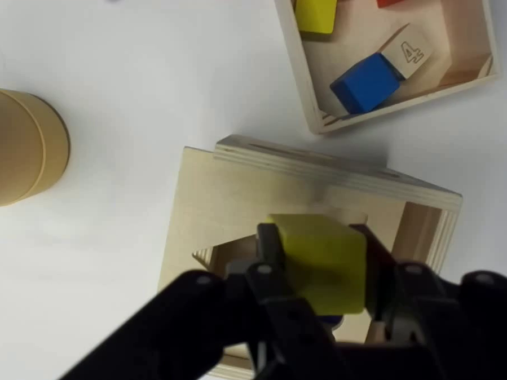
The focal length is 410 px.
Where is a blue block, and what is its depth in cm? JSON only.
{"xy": [366, 85], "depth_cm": 29.3}
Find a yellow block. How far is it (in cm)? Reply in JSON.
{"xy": [324, 247], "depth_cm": 14.2}
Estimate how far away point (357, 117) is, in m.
0.299
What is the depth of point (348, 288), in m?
0.143
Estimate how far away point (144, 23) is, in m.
0.349
